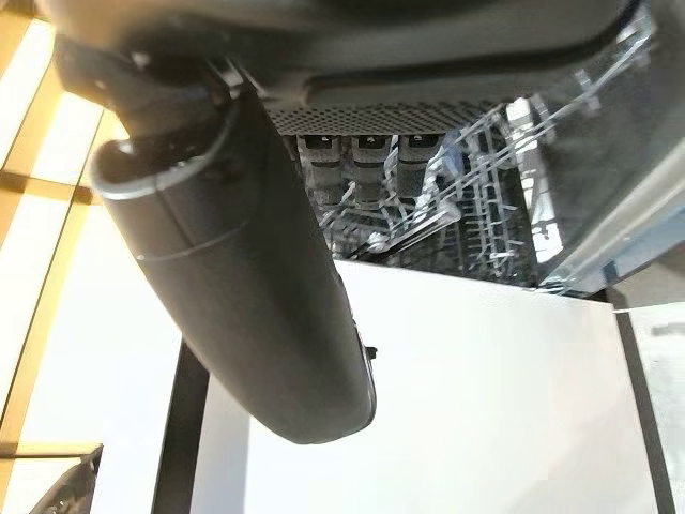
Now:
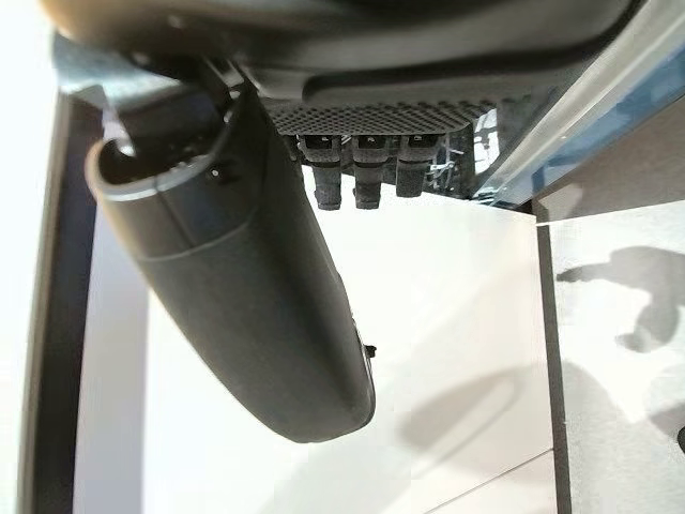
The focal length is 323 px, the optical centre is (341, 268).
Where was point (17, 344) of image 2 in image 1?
[155, 436]
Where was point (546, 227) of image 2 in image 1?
[626, 314]
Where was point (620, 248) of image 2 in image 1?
out of view
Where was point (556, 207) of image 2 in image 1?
[634, 294]
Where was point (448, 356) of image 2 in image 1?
[533, 463]
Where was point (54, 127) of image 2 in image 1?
hidden
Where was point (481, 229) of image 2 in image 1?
[552, 320]
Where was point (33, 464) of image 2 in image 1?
out of view
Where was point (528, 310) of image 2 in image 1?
[618, 409]
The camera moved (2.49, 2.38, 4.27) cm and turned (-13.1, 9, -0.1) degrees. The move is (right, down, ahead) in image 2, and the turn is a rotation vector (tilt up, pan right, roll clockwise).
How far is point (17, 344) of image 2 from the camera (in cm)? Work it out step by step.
Match in image 1: (155, 436)
Lens distortion: small
Without the rotation = (155, 436) rotated by (13.1, -9, 0.1) degrees = (101, 363)
Parallax in x = 101 - 17 = 84 px
Pixels from centre = 101 - 341 = -240 px
Depth = (focal length × move right - pixels from centre × move ahead) / parallax = (323 × 2.49 - (-240) × 4.27) / 84 = (804.27 - (-1024.8)) / 84 = 1829.07 / 84 = 21.8 cm
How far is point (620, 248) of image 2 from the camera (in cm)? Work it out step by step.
Match in image 1: out of view, so can't triangulate
Depth by eye ≈ 61.3 cm
